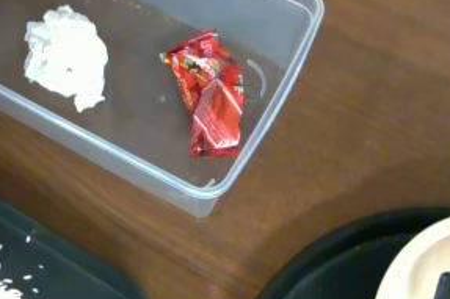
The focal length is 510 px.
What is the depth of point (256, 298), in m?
0.37
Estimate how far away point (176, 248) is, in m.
0.40
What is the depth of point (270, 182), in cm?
42.1
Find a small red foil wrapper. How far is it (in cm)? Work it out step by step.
Pixel: (204, 66)
Edge pixels: (193, 37), (229, 156)
Apparent size = √((229 - 193)² + (156 - 37)²) = 124 px
Physical size ≈ 11.0 cm
Distance from the camera = focal length × physical size / apparent size = 510 × 11.0 / 124 = 45.2 cm
